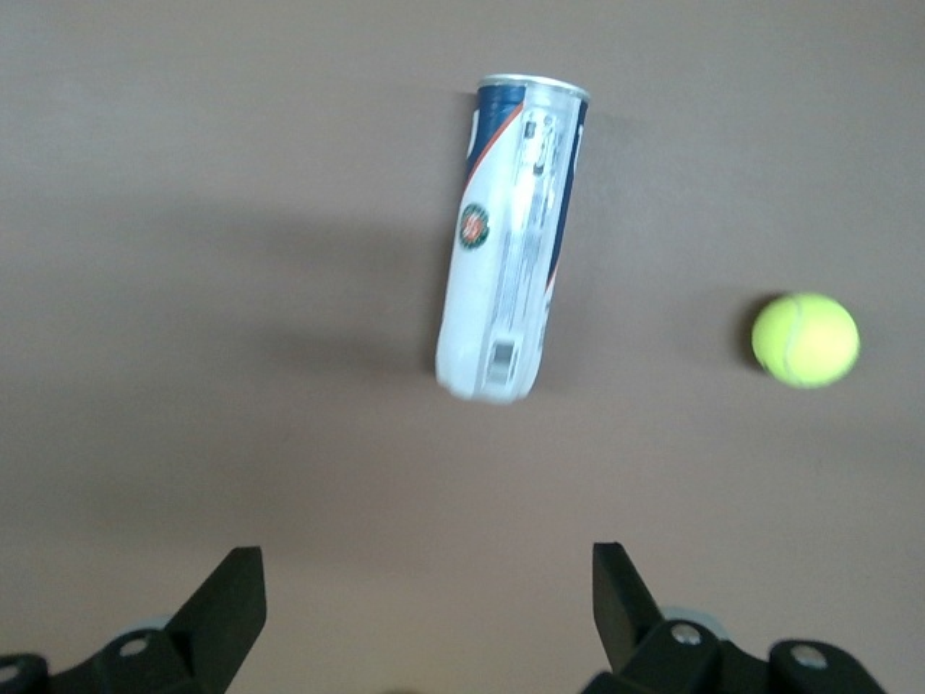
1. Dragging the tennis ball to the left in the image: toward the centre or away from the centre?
toward the centre
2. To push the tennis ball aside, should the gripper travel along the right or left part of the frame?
right
